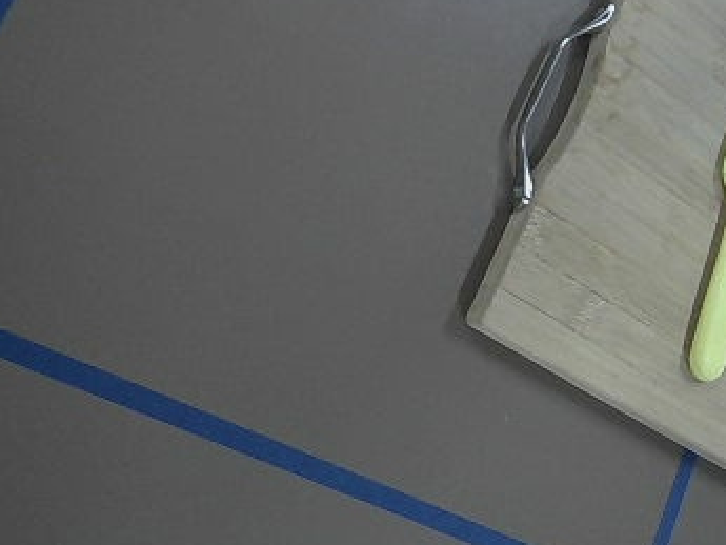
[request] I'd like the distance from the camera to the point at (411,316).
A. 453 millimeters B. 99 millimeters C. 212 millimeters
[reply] A
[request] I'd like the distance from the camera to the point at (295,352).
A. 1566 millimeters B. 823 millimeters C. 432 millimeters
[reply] C
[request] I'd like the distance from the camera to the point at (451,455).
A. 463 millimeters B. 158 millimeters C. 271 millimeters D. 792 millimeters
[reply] A
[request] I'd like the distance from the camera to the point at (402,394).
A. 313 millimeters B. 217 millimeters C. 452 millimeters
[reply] C
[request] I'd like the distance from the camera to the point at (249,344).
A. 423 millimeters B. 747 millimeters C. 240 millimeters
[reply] A
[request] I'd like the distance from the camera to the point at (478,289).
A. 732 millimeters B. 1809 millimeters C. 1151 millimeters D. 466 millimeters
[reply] D
